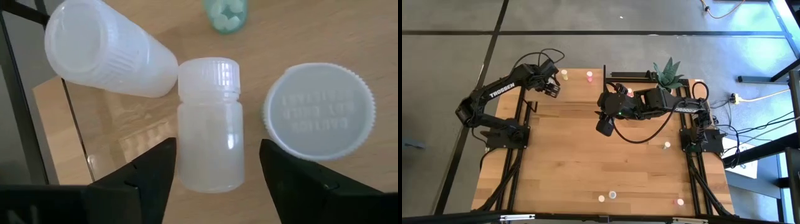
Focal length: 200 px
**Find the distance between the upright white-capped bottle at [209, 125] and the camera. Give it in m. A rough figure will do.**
From the look of it, the upright white-capped bottle at [209, 125] is 0.09 meters from the camera.

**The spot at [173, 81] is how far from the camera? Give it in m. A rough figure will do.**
Measured from the camera, the spot at [173, 81] is 0.12 meters away.

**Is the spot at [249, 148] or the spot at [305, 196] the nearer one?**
Checking the spot at [249, 148] against the spot at [305, 196], the one with less depth is the spot at [305, 196].

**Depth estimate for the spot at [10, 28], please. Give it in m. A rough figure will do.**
The scene depth at the spot at [10, 28] is 0.12 meters.

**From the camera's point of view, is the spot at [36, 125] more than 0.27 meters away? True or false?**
False

